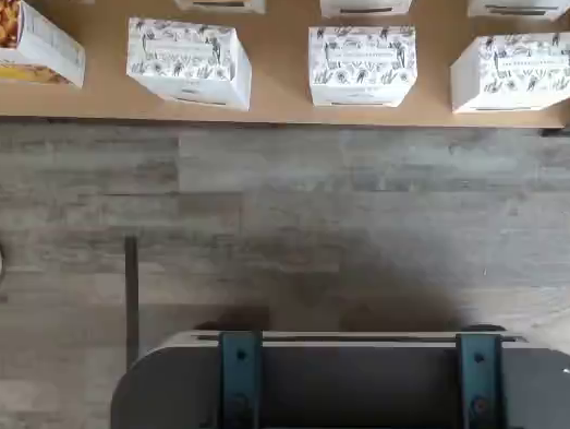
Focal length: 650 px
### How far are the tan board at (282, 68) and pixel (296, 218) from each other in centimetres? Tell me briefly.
Pixel (296, 218) lies at a distance from the tan board at (282, 68) of about 22.7 cm.

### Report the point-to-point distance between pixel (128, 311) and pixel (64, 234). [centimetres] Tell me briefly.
A string stretched from pixel (128, 311) to pixel (64, 234) would measure 15.3 cm.

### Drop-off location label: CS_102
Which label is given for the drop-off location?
CS_102

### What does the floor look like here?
It is covered in greyish-brown planks with a wood-grain look.

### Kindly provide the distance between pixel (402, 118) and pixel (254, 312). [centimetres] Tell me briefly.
The distance separating pixel (402, 118) and pixel (254, 312) is roughly 36.7 cm.

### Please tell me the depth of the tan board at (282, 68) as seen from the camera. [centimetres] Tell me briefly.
In camera coordinates, the tan board at (282, 68) has a depth of 92.2 cm.

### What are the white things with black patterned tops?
Small cardboard boxes

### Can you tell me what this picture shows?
A downward view shows white patterned boxes lined up on a tan surface above a wood-look floor, with a dark device with two blue-green parts at the bottom edge.

